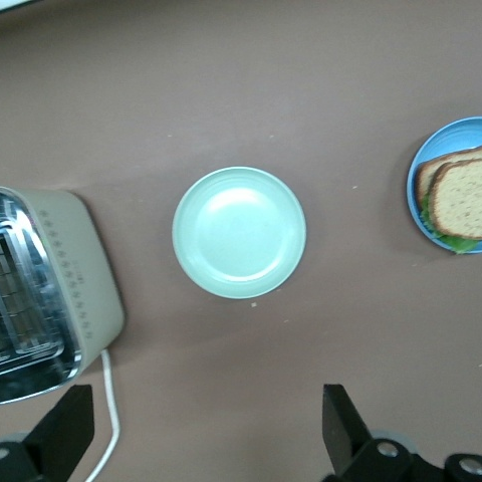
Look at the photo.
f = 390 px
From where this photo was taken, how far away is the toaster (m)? 0.457
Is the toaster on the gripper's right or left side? left
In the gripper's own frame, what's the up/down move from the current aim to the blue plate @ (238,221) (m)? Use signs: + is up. 0.060
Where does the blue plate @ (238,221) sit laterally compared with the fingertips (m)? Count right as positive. 0.016
